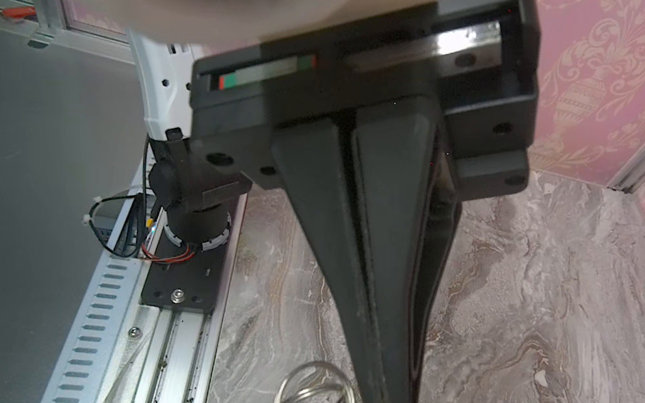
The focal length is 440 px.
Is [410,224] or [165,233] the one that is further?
[165,233]

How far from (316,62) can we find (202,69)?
37mm

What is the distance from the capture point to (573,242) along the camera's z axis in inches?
26.16

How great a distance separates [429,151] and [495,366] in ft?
1.55

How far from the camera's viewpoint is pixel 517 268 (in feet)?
1.99

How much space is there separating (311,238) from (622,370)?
2.019ft

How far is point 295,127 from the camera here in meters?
0.13

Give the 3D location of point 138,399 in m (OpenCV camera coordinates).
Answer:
(-0.164, 0.171, 0.421)

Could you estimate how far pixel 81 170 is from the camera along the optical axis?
1.879 feet

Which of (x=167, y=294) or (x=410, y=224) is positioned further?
(x=167, y=294)

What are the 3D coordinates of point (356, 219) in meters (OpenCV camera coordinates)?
(0.010, 0.005, 0.119)

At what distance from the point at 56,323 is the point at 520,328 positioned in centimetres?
51.9

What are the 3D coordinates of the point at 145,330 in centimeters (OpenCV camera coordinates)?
(-17.0, 12.2, 46.3)

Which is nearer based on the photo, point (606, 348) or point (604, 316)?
point (606, 348)

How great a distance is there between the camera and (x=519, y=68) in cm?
11.9

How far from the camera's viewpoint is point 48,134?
23.56 inches

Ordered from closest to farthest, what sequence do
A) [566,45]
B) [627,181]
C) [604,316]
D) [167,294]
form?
1. [167,294]
2. [604,316]
3. [566,45]
4. [627,181]

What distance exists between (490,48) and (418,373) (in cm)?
8.7

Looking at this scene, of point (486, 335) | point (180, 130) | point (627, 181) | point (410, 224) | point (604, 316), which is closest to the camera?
point (410, 224)

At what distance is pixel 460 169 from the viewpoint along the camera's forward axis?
14.8cm

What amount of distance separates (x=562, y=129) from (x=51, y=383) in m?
0.82

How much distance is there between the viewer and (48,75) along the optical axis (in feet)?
2.17

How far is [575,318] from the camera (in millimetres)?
565
